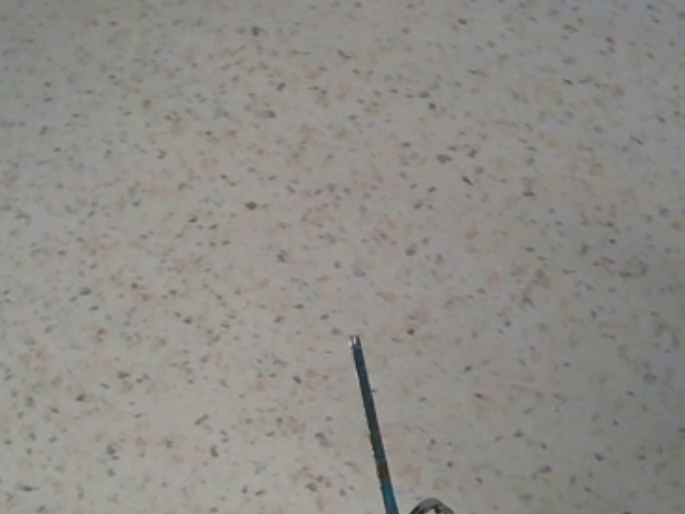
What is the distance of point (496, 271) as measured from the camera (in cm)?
23.2

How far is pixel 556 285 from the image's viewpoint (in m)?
0.225

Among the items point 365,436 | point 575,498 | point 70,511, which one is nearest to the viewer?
point 575,498

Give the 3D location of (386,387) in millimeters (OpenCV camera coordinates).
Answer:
(14, 42, 231)

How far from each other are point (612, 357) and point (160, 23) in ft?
0.731

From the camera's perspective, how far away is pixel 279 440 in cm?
23.6

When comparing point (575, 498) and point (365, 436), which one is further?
point (365, 436)

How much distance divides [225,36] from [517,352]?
0.171 metres

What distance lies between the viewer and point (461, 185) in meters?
0.245

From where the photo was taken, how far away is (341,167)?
10.32 inches

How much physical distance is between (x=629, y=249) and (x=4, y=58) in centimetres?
27.3

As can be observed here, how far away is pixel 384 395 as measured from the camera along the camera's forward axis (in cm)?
23.0

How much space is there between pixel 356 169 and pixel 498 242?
0.058m

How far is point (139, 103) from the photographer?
300 mm

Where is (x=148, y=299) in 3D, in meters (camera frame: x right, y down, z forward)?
(-0.069, 0.016, 0.269)

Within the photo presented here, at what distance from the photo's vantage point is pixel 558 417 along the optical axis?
0.212 metres

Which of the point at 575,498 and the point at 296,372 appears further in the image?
the point at 296,372

